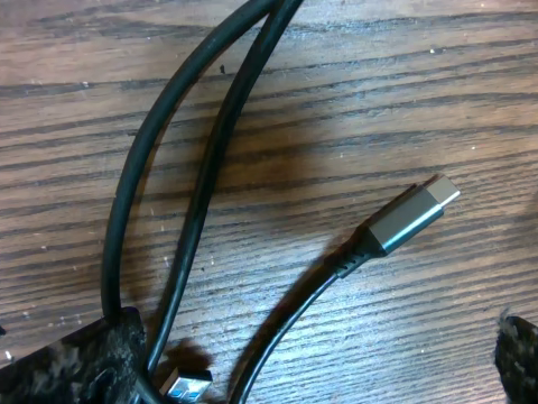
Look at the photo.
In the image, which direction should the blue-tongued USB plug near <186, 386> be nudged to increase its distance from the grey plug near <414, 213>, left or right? Left
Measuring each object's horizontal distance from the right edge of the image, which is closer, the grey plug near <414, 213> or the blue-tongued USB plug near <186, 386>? The grey plug
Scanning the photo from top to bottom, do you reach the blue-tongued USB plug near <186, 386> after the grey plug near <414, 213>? Yes
